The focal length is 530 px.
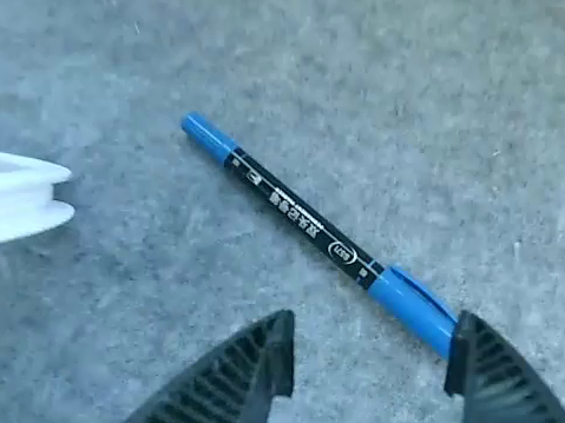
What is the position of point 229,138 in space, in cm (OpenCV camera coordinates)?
(-2.1, -2.9, 21.7)

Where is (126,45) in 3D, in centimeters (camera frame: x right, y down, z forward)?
(-6.7, -7.2, 24.0)

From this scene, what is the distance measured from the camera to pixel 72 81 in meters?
0.237

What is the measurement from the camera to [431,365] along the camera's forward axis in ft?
0.628

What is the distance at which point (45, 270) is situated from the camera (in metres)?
0.215

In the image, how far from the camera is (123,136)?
228 millimetres

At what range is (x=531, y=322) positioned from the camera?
192 millimetres

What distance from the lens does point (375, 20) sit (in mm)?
234

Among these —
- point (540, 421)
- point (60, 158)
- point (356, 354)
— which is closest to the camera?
point (540, 421)

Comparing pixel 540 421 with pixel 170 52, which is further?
pixel 170 52

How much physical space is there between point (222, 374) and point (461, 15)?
196 mm

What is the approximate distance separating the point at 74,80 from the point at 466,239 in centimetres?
17.6

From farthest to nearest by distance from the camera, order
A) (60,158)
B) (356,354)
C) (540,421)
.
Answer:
(60,158), (356,354), (540,421)

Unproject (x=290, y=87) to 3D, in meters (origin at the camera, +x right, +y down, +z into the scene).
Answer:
(0.004, -0.053, 0.228)

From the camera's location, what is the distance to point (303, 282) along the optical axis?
204mm

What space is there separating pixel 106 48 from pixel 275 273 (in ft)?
0.406

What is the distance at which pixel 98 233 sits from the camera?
8.55 inches

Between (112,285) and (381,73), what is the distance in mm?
139

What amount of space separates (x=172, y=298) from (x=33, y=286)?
5.4 cm

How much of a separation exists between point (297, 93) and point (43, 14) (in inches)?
4.69

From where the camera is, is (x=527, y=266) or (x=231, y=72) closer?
(x=527, y=266)

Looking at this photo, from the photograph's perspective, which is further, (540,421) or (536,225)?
(536,225)

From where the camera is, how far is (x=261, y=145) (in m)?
0.221
